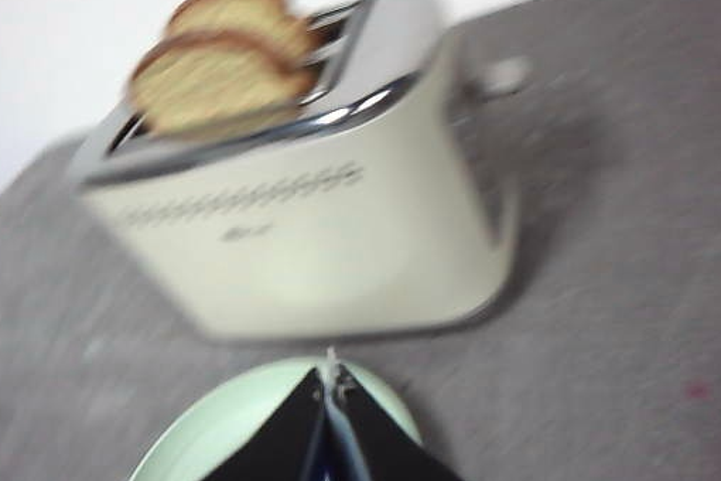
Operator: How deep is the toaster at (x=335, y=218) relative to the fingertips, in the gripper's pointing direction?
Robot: 22.1 centimetres ahead.
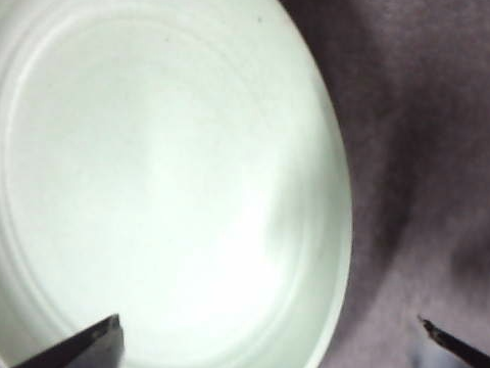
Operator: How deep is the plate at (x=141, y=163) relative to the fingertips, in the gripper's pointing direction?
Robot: 7.1 centimetres ahead.
